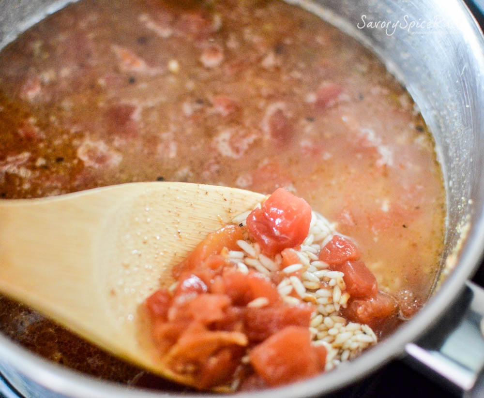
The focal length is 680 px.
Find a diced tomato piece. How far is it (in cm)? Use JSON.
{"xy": [287, 357], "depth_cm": 18.1}
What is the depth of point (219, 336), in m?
0.18
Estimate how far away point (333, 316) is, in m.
0.21
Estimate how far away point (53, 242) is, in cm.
20.7
